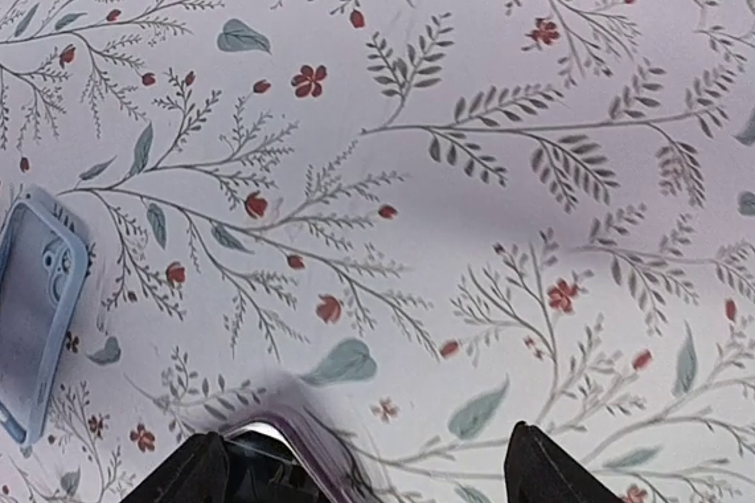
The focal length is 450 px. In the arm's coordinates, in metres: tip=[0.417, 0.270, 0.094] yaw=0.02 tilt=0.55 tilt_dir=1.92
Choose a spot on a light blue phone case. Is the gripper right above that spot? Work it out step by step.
Light blue phone case: pixel (40, 268)
Where the gripper would land: (404, 369)
Gap right in the picture ≈ -0.207 m
Gap up in the picture ≈ 0.042 m
Picture right, in the arm's axes = (cos(yaw), sin(yaw)) = (cos(0.02), sin(0.02)) = (1.000, 0.020)
Picture up, in the arm's axes = (-sin(yaw), cos(yaw)) = (-0.020, 1.000)
Move = gap right × picture right + gap up × picture up = -0.207 × (1.000, 0.020) + 0.042 × (-0.020, 1.000) = (-0.208, 0.038) m
New position = tip + move = (0.417, 0.270) + (-0.208, 0.038) = (0.209, 0.308) m
Distance to move = √((-0.208)² + 0.038²) = 0.211 m
Lined up (within 0.02 m)? 0.211 ≥ 0.02, so no
